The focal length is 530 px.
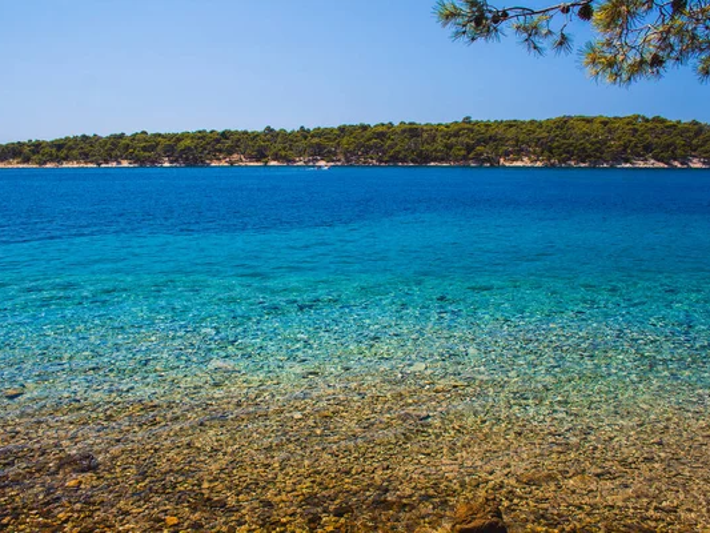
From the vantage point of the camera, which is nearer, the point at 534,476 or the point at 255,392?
the point at 534,476

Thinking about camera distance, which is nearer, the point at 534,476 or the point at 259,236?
the point at 534,476

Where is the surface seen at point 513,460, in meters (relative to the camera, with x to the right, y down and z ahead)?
(1.89, 2.31, 6.41)

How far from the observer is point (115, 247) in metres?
23.6

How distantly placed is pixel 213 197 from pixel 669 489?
5406 cm

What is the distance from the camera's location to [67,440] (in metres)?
6.53

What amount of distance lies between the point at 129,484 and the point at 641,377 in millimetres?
8053

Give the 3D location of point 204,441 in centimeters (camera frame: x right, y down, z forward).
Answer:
(-190, 221, 664)

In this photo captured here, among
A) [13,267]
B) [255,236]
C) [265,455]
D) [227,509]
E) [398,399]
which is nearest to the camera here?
[227,509]

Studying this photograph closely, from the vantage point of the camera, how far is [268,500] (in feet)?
18.0

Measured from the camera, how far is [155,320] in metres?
12.0

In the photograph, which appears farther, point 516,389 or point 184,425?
point 516,389

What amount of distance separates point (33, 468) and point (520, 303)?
11635 millimetres

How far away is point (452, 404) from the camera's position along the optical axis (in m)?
7.88

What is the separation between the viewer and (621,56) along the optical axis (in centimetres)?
896

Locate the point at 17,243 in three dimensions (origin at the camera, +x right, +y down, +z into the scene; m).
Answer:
(-15.58, -1.07, 24.13)

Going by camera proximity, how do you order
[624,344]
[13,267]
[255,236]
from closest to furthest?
[624,344], [13,267], [255,236]

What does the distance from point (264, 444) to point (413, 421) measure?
2054 mm

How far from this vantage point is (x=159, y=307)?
43.4 ft

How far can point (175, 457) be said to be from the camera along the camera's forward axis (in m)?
6.23

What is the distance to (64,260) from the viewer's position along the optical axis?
65.3ft

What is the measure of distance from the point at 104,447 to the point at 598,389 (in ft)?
23.8

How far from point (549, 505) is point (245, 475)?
3.26 m
